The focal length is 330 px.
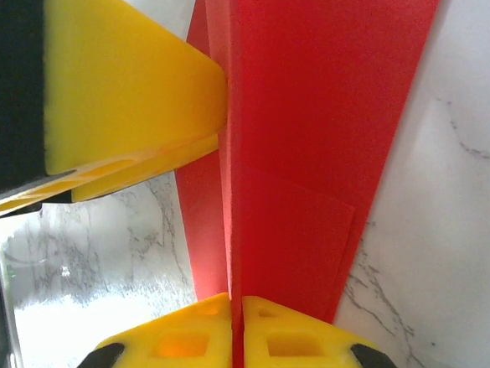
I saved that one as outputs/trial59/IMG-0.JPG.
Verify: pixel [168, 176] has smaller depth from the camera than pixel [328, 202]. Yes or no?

no

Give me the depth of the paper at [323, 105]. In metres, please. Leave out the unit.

0.09

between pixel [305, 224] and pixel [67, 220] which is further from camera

pixel [67, 220]

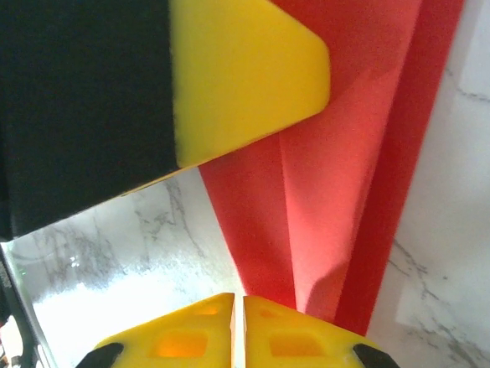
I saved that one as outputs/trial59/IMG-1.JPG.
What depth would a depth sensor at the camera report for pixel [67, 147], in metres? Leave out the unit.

0.06

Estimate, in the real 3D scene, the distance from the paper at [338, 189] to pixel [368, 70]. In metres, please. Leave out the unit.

0.03

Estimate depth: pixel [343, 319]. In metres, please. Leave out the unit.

0.09

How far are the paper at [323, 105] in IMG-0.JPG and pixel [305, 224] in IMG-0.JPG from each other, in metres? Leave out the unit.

0.03

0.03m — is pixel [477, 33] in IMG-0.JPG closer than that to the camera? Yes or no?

no

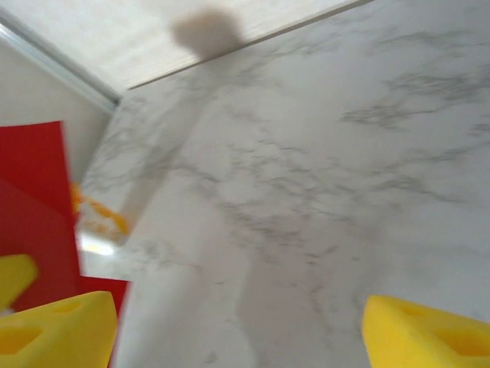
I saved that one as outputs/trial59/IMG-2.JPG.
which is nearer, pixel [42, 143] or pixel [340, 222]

pixel [42, 143]

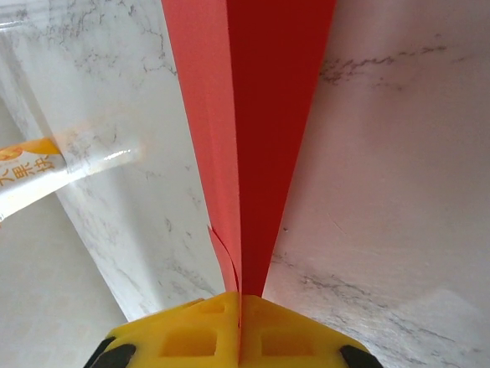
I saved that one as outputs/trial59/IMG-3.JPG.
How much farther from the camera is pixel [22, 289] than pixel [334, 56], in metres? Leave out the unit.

0.52

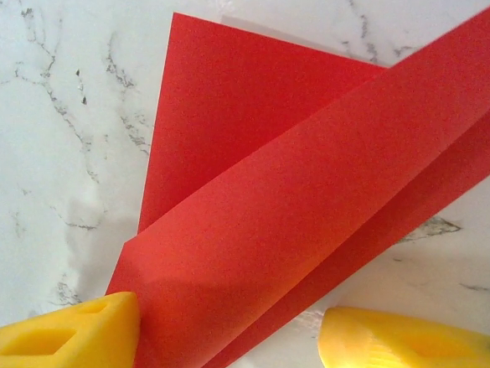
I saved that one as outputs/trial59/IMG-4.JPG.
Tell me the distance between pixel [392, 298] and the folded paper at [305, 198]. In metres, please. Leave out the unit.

0.03

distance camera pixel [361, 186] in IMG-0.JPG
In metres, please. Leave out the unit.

0.08

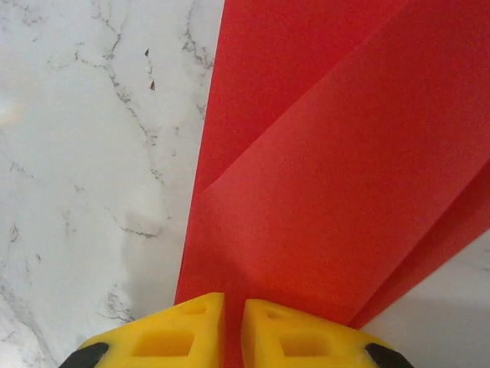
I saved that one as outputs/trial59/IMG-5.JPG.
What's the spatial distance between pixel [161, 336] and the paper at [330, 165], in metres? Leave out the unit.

0.05

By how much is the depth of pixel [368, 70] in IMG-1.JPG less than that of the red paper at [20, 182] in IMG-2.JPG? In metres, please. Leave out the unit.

0.10

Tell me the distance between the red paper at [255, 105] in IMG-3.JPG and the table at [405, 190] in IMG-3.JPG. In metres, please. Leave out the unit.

0.04

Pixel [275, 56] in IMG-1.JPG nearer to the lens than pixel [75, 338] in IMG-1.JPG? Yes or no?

yes

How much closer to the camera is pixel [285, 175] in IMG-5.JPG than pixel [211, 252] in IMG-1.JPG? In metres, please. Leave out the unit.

0.05

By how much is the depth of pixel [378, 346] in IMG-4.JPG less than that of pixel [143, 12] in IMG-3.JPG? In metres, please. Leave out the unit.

0.07

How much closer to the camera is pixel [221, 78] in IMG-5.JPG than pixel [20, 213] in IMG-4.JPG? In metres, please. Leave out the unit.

0.07

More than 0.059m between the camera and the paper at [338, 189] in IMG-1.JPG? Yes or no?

yes

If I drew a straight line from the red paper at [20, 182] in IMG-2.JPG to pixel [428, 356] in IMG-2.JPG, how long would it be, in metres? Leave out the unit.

0.20

